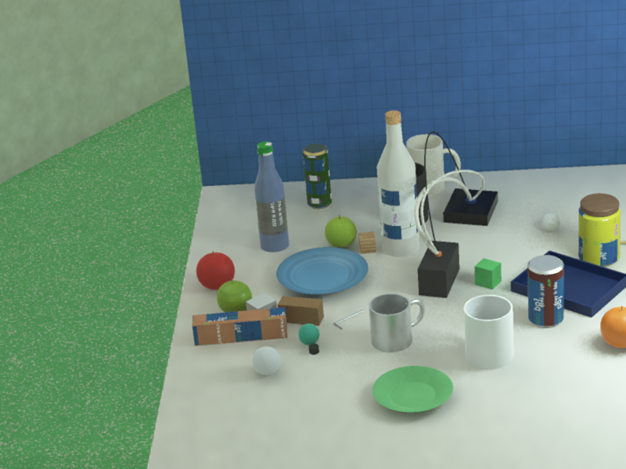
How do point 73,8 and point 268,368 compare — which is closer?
point 268,368

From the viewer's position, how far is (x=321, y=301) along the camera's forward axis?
3.167 m

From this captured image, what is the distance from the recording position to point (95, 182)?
5484 millimetres

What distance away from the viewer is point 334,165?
3754 millimetres

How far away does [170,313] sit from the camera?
15.542ft

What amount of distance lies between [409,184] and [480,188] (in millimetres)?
234

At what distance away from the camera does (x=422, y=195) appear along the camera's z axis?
3.266 meters

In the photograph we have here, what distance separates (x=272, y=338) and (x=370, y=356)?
0.650 feet

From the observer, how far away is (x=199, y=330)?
3122 mm

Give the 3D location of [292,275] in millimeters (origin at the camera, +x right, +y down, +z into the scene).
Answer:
(-41, 82, 3322)

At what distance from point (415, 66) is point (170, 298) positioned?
144.3 centimetres

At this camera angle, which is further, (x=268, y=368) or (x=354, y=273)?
(x=354, y=273)

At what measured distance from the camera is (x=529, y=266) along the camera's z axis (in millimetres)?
3064

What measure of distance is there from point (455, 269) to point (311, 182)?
0.427m

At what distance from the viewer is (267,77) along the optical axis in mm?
3654

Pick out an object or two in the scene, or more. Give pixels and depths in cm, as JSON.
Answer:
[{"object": "cube", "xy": [367, 242], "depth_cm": 337.9}, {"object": "ball", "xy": [308, 334], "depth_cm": 308.7}]

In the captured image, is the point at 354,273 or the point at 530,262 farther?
the point at 354,273

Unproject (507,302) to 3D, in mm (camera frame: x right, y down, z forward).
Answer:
(349, 121, 2999)
